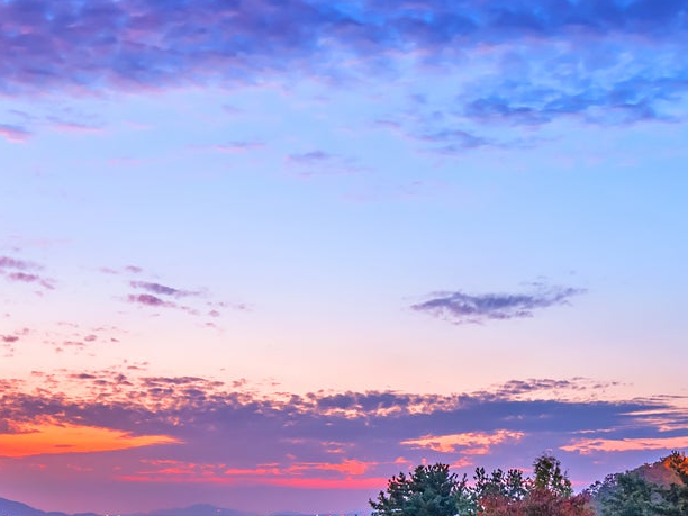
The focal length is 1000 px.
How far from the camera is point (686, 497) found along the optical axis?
122 feet

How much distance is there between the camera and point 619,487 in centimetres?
4301

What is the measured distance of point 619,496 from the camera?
1673 inches

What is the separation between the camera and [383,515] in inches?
1632

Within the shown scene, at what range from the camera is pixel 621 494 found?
1675 inches
